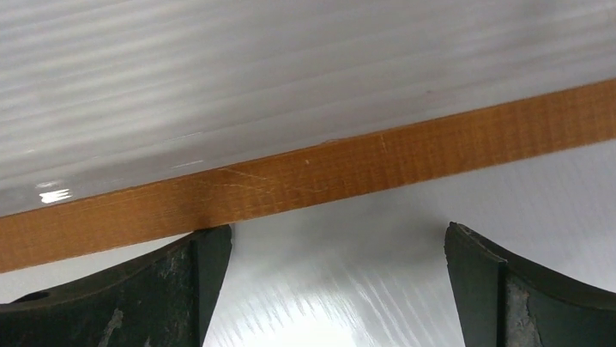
claw tip to the rack at pixel (341, 176) distance - 2.3 cm.
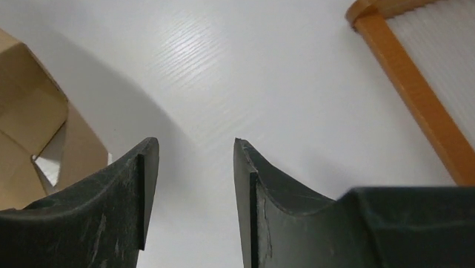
claw tip to the orange-brown wooden rack at pixel (407, 82) distance - 19.1 cm.
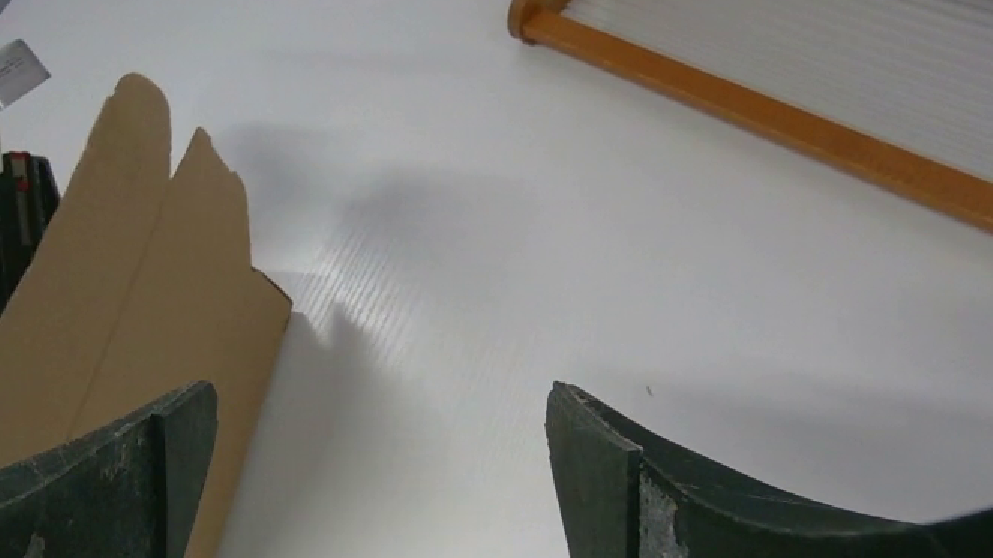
claw tip to the paper box at pixel (117, 303) distance - 16.1 cm.
